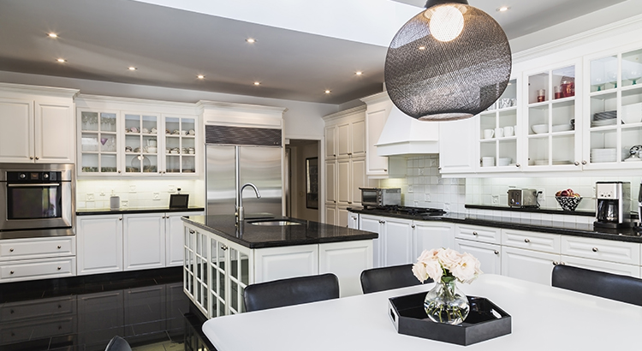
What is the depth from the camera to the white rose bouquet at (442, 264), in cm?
130.8
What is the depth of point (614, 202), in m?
3.121
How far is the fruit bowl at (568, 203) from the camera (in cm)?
360.9
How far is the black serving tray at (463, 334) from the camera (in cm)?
128.9
